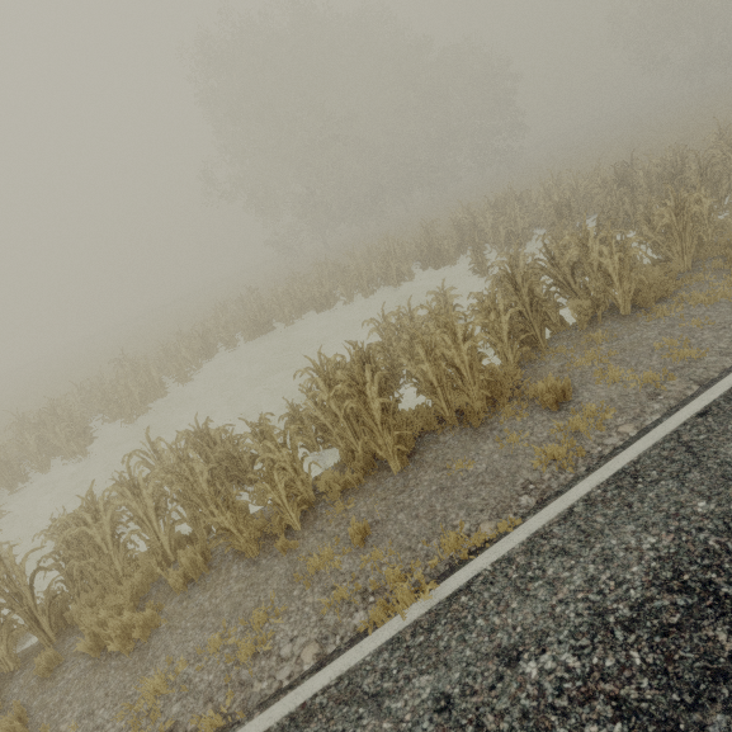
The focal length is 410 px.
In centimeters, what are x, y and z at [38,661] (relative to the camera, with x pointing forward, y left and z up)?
(520, 428, -385)

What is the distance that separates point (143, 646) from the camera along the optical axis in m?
5.07

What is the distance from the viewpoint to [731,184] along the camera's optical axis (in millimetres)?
12503

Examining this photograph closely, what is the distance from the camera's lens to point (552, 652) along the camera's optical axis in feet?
10.9

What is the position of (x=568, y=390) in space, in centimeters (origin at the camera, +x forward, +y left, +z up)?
(627, -307, -36)

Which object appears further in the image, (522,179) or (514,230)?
(522,179)

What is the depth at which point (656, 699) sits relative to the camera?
9.32ft

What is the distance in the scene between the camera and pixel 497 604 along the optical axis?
3.83m

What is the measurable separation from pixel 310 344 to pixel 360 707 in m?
14.1

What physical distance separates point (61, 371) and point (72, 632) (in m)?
32.3

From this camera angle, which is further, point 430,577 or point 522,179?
point 522,179

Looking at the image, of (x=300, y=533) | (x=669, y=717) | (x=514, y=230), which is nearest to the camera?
(x=669, y=717)

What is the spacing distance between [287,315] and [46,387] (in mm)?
18905

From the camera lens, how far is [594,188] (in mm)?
15086

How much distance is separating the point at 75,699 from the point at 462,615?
4.70 metres

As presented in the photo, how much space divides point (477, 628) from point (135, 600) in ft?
16.0

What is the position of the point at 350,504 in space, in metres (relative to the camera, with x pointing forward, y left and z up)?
(6.05, 0.23, -2.05)

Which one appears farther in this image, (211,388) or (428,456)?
(211,388)

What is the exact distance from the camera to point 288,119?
27533mm

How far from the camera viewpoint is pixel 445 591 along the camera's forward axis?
4140mm

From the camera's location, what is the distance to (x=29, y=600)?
5.63 m

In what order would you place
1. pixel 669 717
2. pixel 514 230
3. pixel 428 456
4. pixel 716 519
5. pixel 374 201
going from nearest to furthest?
pixel 669 717 < pixel 716 519 < pixel 428 456 < pixel 514 230 < pixel 374 201
